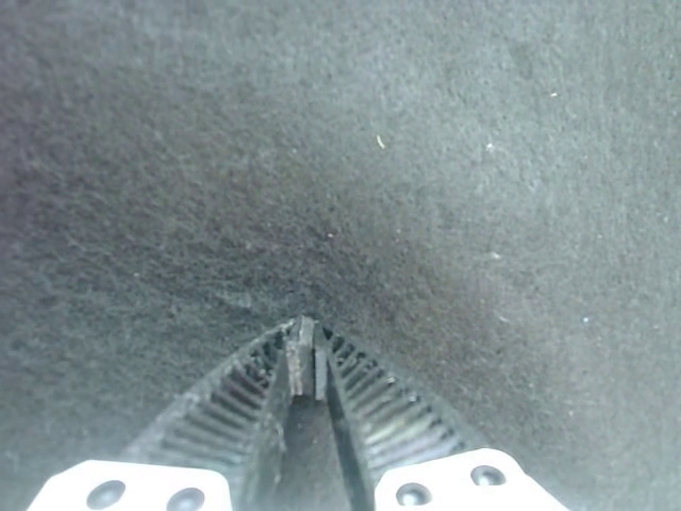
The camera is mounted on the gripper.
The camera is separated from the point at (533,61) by 0.13 m.
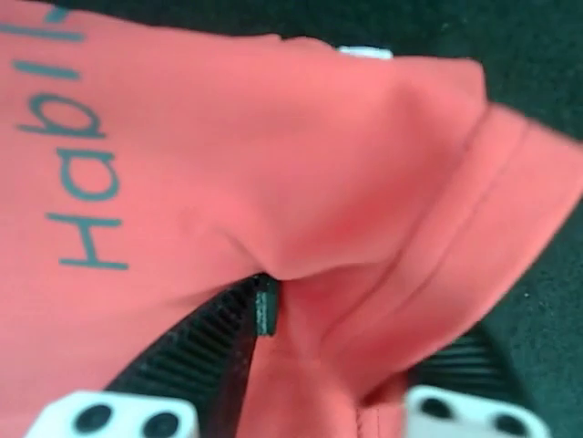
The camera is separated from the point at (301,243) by 0.12 m.
